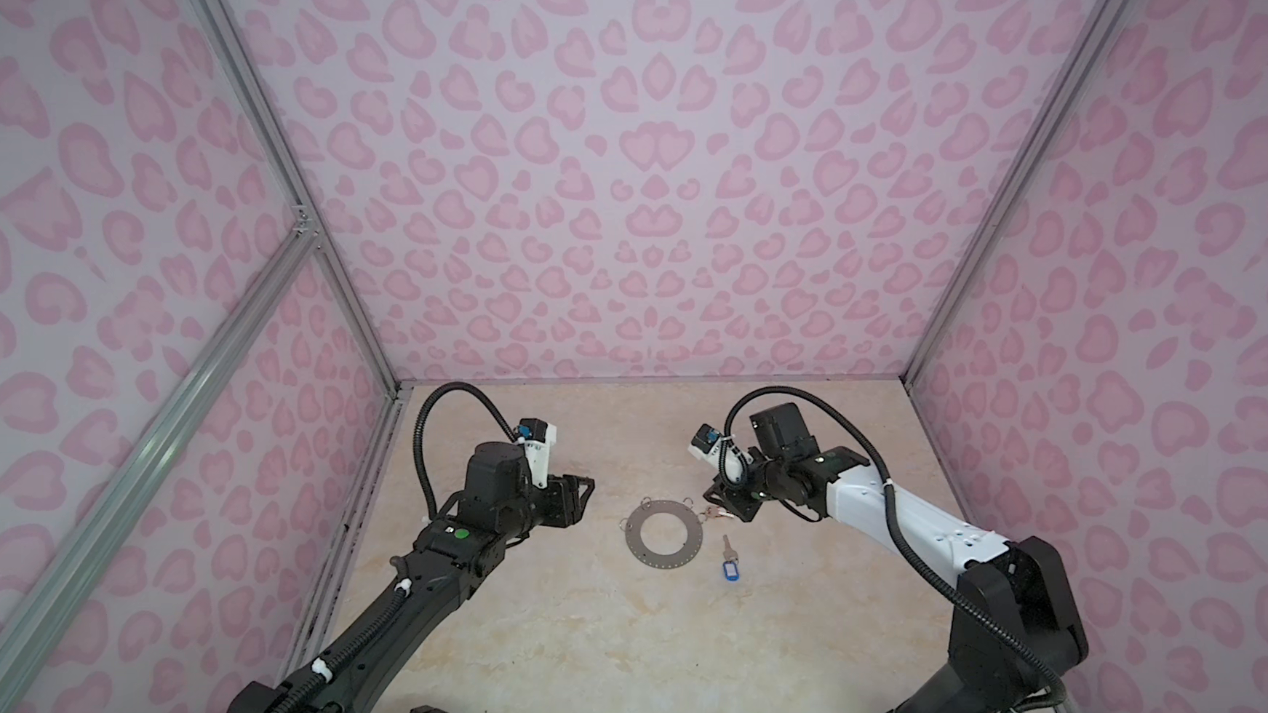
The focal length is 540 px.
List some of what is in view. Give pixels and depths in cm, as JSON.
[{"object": "key with blue tag", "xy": [731, 572], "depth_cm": 92.9}, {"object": "left diagonal aluminium strut", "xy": [300, 240], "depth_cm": 90.1}]
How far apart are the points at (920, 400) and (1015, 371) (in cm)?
28.7
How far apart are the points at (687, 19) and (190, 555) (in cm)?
99.4
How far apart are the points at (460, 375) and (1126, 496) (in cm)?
120.3
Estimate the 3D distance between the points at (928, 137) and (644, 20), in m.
0.482
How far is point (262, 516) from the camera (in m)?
0.854
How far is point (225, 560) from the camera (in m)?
0.773
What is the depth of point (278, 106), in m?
0.825
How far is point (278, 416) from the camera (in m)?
0.893
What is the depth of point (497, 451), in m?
0.641
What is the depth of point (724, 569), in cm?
93.6
